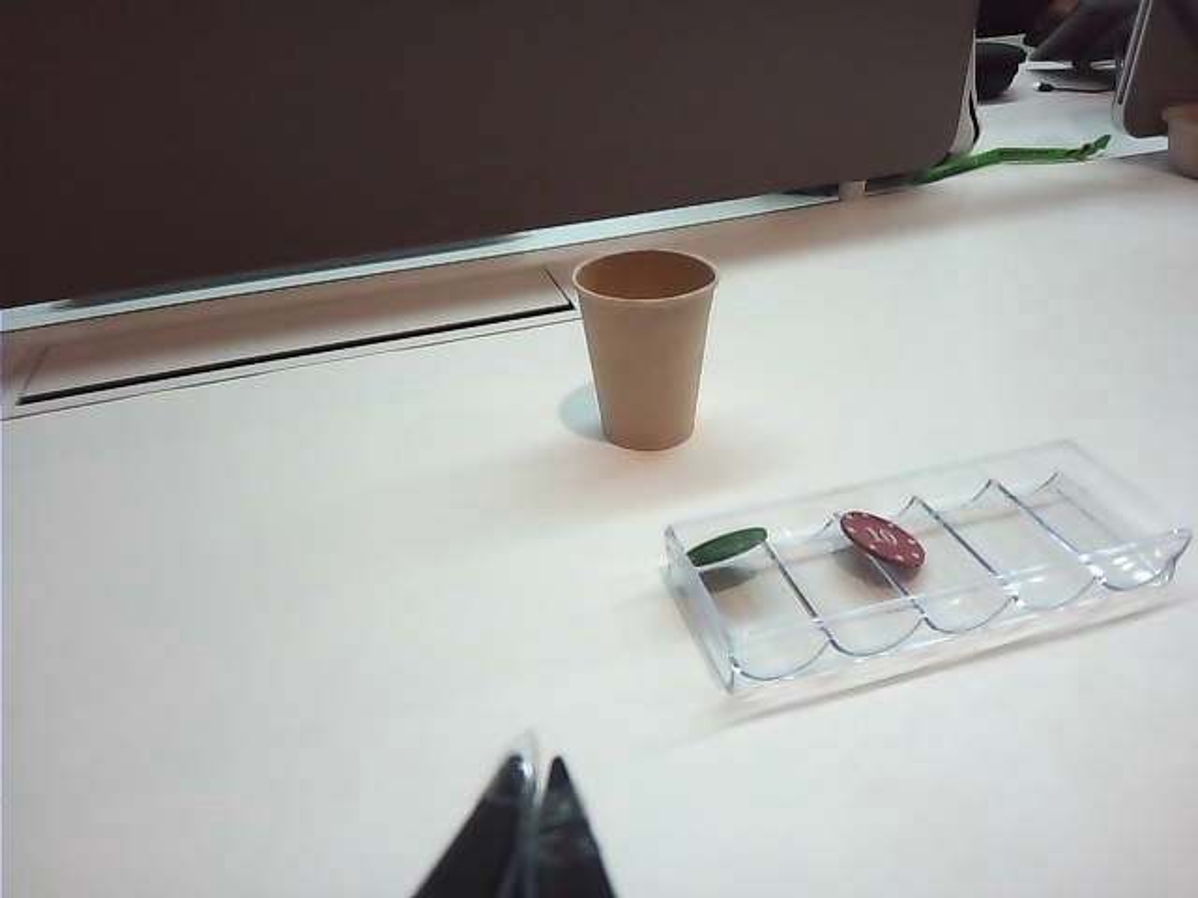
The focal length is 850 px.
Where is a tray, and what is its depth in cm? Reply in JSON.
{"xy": [1105, 543], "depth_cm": 37.9}
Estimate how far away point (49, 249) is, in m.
0.616
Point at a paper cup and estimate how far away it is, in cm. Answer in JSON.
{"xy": [646, 348], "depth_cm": 41.6}
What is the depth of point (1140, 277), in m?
0.628
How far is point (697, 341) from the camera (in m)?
0.428
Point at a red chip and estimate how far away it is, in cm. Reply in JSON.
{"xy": [880, 539], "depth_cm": 37.3}
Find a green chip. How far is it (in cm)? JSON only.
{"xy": [729, 547], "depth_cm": 35.8}
